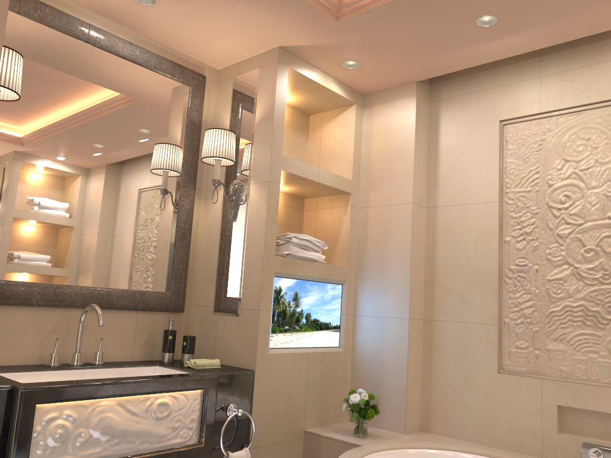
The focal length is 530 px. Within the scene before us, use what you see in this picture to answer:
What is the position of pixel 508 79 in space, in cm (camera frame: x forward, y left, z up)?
(285, -109, 81)

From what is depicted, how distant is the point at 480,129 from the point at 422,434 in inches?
66.1

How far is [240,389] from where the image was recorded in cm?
243

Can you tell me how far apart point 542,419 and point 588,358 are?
0.36 meters

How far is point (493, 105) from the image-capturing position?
288cm

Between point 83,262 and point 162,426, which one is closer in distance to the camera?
point 162,426

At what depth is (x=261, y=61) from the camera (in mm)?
2828

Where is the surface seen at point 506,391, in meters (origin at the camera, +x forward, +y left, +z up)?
(2.61, -0.99, -0.80)

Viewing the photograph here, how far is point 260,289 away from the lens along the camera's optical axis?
2.57 meters

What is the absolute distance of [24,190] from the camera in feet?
7.30

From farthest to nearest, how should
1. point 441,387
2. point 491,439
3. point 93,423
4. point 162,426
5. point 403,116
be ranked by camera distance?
point 403,116
point 441,387
point 491,439
point 162,426
point 93,423

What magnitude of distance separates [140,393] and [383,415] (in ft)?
4.66

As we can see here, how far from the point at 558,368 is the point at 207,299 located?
177 centimetres

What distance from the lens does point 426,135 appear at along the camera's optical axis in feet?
10.2

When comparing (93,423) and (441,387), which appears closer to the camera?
(93,423)

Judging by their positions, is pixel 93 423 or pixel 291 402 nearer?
pixel 93 423

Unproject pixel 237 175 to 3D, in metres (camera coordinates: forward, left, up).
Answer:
(2.81, 0.36, 0.28)

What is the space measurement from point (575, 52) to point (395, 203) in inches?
46.2

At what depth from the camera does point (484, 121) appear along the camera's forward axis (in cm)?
291

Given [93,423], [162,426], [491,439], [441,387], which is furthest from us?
[441,387]

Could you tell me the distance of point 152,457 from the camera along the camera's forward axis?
202cm

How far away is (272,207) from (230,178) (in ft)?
1.14

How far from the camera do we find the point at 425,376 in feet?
9.56
